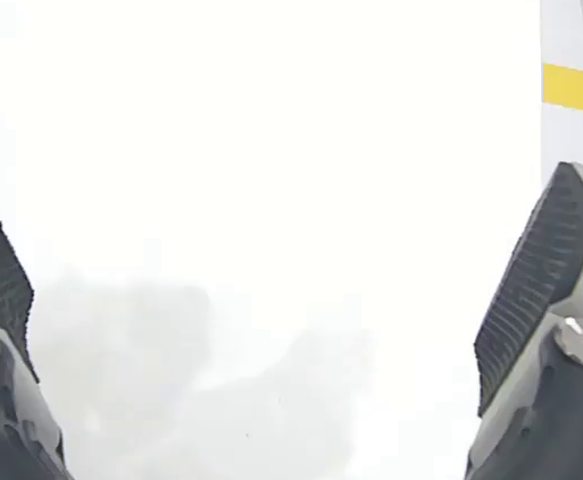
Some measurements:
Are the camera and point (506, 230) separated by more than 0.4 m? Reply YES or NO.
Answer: NO
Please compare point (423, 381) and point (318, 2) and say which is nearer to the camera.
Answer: Point (423, 381) is closer to the camera.
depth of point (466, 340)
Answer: I'd say 0.240 m.
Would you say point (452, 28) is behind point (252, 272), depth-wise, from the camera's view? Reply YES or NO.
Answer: YES
